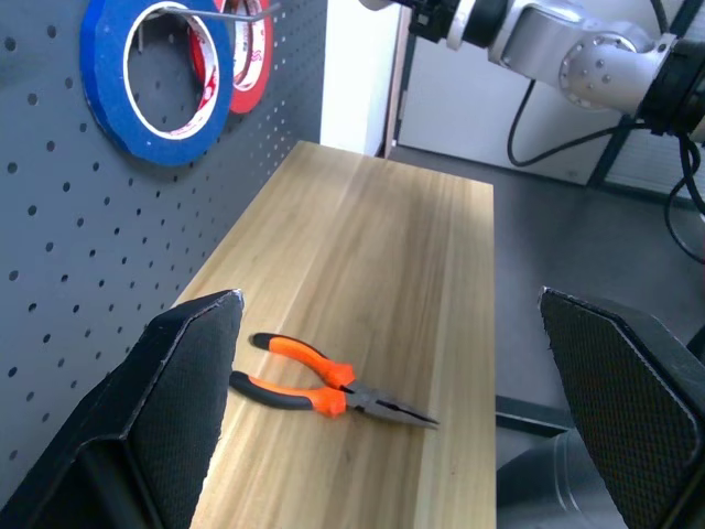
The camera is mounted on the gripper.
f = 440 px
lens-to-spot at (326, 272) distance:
17.9 inches
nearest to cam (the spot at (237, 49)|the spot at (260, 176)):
The spot at (237, 49)
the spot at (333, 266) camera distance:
18.2 inches
